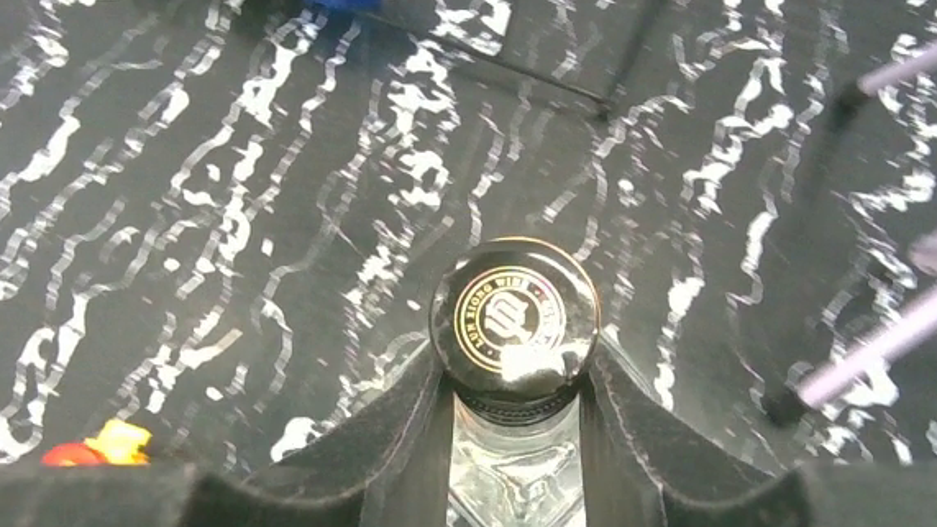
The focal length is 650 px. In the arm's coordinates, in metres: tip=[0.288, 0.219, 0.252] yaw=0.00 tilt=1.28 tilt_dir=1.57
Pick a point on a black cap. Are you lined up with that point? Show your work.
Black cap: at (516, 314)
Going straight down, the gripper lands at: (519, 358)
Offset right in the image ~ -0.001 m
Offset up in the image ~ 0.001 m
Image right, in the arm's axes = (cos(yaw), sin(yaw)) = (cos(0.00), sin(0.00)) = (1.000, 0.000)
Image up, in the arm's axes = (-sin(yaw), cos(yaw)) = (0.000, 1.000)
Move = offset right * image right + offset up * image up = -0.001 * (1.000, 0.000) + 0.001 * (0.000, 1.000) = (-0.001, 0.001) m
Goal = tip + move = (0.288, 0.219) + (-0.001, 0.001) = (0.287, 0.220) m
Distance to move = sqrt((-0.001)**2 + 0.001**2) = 0.001 m
Lined up (within 0.02 m)? 0.001 < 0.02, so yes
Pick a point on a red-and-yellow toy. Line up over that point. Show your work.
Red-and-yellow toy: at (118, 445)
Going straight down, the gripper lands at: (519, 358)
Offset right in the image ~ -0.200 m
Offset up in the image ~ 0.007 m (as if seen from straight overhead; perspective puts the point's pixel below the landing spot)
Image right, in the arm's axes = (cos(yaw), sin(yaw)) = (cos(0.00), sin(0.00)) = (1.000, 0.000)
Image up, in the arm's axes = (-sin(yaw), cos(yaw)) = (0.000, 1.000)
Move = offset right * image right + offset up * image up = -0.200 * (1.000, 0.000) + 0.007 * (0.000, 1.000) = (-0.200, 0.007) m
Goal = tip + move = (0.288, 0.219) + (-0.200, 0.007) = (0.088, 0.226) m
Distance to move = sqrt((-0.200)**2 + 0.007**2) = 0.200 m
Lined up before the move (within 0.02 m)? 0.200 >= 0.02, so no
